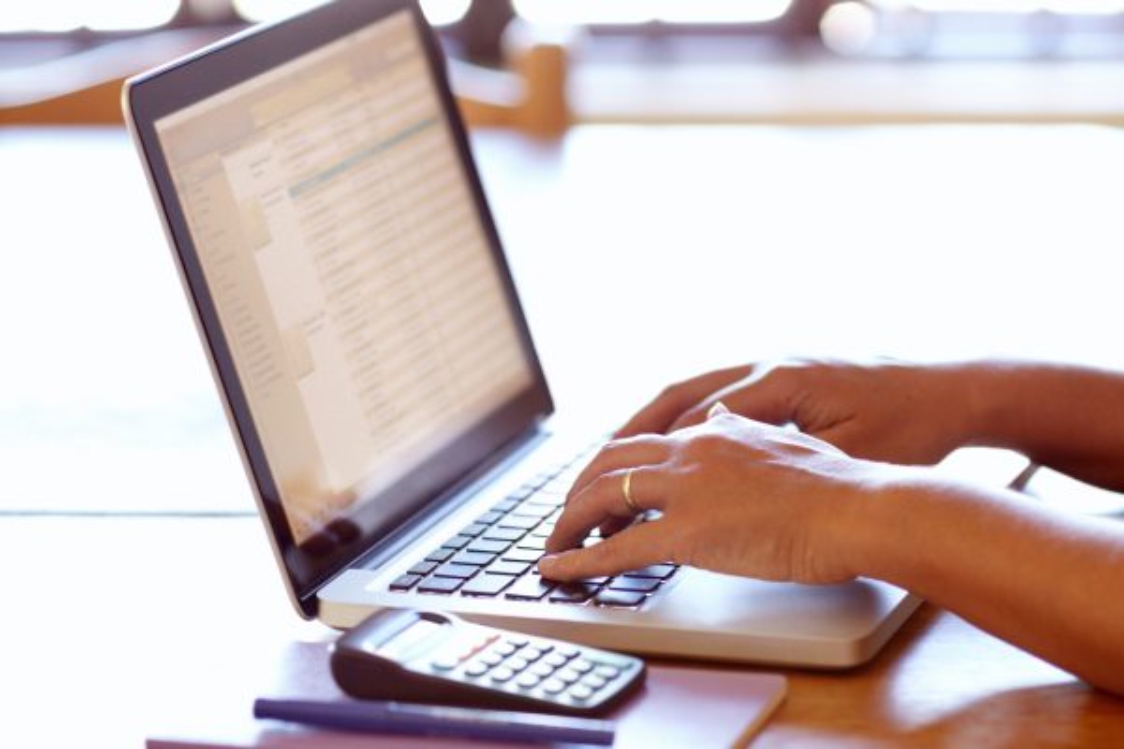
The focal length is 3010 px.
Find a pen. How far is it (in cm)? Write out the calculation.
Pixel: (437, 721)
Edges: (253, 706), (613, 733)
Span in pixels = √((613 - 253)² + (733 - 706)²) = 361 px
Physical span ≈ 13.1 cm
Depth = focal length · physical span / span in pixels = 3010 · 13.1 / 361 = 109.2 cm
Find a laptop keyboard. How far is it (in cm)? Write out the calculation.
Pixel: (517, 557)
Edges: (401, 575), (675, 568)
Span in pixels = √((675 - 401)² + (575 - 568)²) = 274 px
Physical span ≈ 11.4 cm
Depth = focal length · physical span / span in pixels = 3010 · 11.4 / 274 = 125.2 cm
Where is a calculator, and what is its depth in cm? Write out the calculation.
Pixel: (478, 665)
Edges: (332, 650), (643, 680)
Span in pixels = √((643 - 332)² + (680 - 650)²) = 312 px
Physical span ≈ 11.6 cm
Depth = focal length · physical span / span in pixels = 3010 · 11.6 / 312 = 111.9 cm
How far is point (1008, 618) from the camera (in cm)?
115.3
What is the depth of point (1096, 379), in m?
1.382
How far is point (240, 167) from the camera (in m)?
1.273
